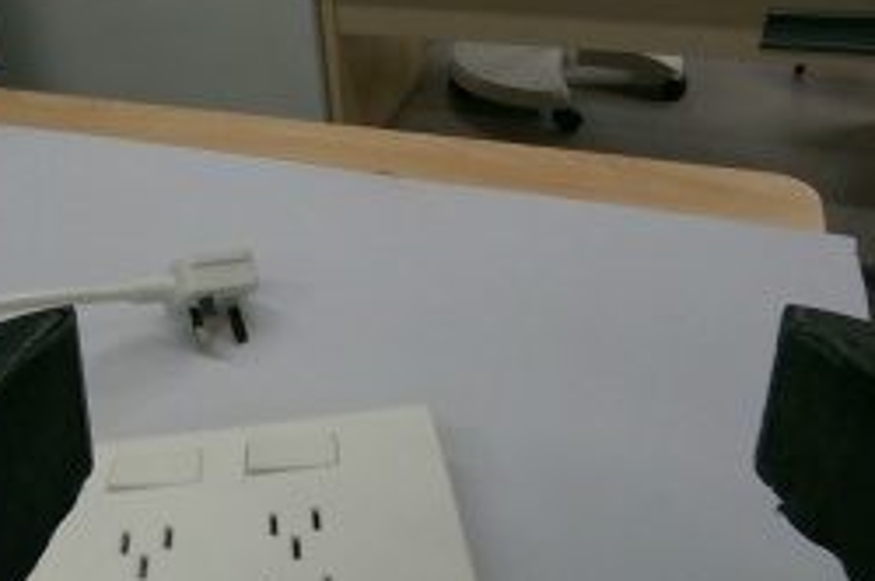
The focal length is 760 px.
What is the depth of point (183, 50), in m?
1.63
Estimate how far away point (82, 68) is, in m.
1.74
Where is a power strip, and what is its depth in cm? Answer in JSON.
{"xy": [257, 575], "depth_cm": 21.3}
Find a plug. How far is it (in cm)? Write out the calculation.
Pixel: (215, 278)
Edge pixels: (166, 301), (246, 295)
Span in the image = sqrt((246 - 166)**2 + (301 - 295)**2) = 80 px
Real span ~ 3.3 cm
Distance = focal length * real span / span in the image = 760 * 3.3 / 80 = 31.4 cm
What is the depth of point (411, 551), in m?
0.22
